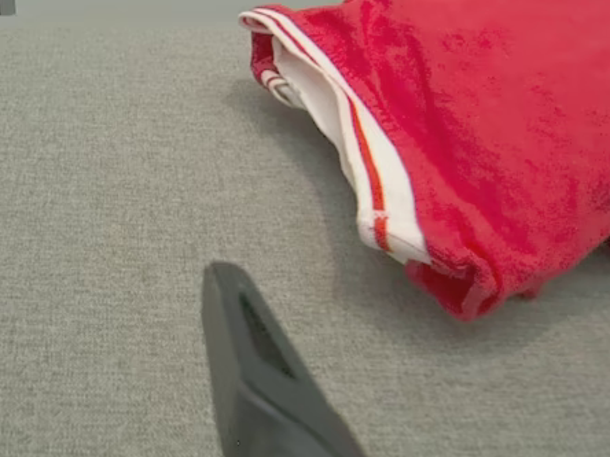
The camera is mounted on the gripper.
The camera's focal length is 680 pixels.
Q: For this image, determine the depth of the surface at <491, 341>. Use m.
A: About 0.235 m.
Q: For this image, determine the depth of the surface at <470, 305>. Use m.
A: About 0.213 m.
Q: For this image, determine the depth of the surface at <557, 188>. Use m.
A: About 0.224 m.
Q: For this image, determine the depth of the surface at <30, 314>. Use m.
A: About 0.196 m.
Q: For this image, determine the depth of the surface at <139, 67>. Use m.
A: About 0.352 m.
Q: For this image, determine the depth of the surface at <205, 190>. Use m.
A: About 0.266 m.
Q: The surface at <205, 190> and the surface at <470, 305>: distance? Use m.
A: About 0.104 m.
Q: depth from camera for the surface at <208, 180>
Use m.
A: About 0.271 m.
